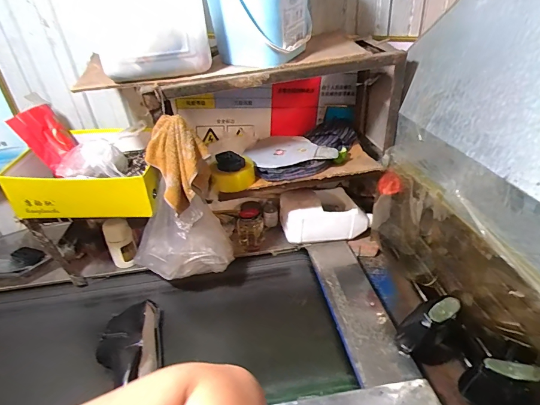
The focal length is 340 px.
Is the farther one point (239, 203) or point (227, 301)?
point (239, 203)

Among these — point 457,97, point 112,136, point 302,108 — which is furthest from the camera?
point 302,108

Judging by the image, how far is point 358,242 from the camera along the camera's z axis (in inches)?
43.97

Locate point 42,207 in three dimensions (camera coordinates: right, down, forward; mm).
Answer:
(-528, 12, 788)

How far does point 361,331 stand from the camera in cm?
82.8

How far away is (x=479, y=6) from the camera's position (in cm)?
67.3

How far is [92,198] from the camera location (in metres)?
0.770

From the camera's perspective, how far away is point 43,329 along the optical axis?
101.2 cm

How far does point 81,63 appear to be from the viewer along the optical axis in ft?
3.149

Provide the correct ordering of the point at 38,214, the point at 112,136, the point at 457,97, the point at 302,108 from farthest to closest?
the point at 302,108 > the point at 112,136 > the point at 38,214 > the point at 457,97

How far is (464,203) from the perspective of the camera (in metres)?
0.685

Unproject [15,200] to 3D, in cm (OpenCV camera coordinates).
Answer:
(-59.3, -0.5, 79.2)

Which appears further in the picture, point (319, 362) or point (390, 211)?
point (390, 211)

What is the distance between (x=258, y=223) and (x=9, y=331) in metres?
0.804

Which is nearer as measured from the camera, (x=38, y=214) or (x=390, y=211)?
(x=38, y=214)

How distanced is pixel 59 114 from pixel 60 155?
16.6 centimetres

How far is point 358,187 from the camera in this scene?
1.235 metres

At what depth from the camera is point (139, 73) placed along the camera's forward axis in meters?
0.718

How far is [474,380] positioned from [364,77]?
31.82 inches

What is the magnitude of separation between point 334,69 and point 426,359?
70.5cm

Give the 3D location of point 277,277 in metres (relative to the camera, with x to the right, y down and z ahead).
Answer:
(0.023, 0.227, 1.025)

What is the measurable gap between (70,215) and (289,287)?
23.63 inches

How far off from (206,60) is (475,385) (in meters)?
0.902
